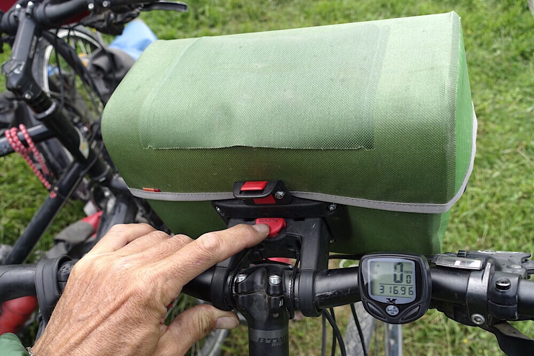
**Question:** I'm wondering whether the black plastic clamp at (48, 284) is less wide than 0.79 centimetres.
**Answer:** No.

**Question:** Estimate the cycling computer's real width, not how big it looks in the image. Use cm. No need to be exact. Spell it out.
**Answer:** Five centimetres.

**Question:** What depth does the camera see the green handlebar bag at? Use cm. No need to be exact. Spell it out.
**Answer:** Fifty-two centimetres.

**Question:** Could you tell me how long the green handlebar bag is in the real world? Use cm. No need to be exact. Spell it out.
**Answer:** Twenty-nine centimetres.

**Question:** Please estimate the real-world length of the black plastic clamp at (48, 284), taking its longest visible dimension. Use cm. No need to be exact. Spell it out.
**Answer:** Five centimetres.

